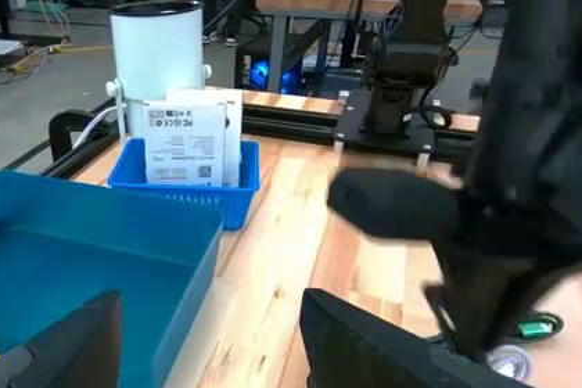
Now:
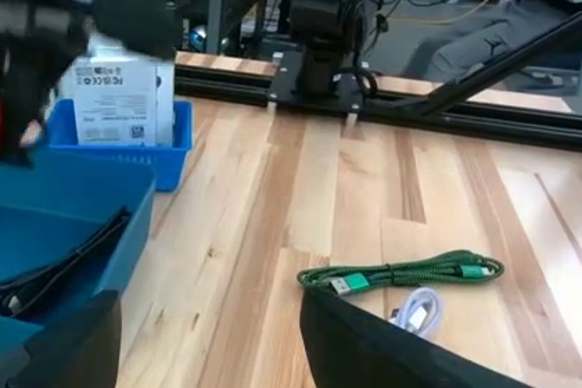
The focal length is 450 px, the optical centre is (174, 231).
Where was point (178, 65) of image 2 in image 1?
[244, 106]
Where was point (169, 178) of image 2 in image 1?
[236, 217]
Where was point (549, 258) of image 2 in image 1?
out of view
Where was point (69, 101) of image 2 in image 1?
[140, 141]
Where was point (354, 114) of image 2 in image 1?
[425, 154]
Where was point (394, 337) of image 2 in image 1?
on the gripper
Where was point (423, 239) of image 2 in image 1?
hidden
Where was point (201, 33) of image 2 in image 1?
[263, 69]
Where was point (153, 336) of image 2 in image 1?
[219, 376]
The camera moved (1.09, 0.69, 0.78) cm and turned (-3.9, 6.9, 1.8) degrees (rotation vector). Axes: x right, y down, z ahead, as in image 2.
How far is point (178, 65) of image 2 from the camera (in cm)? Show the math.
Match in image 1: (244, 106)
Lens distortion: small
Corrected for the turn = (244, 106) rotated by (3.9, -6.9, -1.8) degrees = (186, 73)
Disparity in x = 186 - 178 = 8 px, too small to triangulate
Estimated depth ≈ 71.8 cm
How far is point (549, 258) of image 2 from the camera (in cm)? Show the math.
Match in image 1: out of view, so can't triangulate
Estimated depth ≈ 40.1 cm
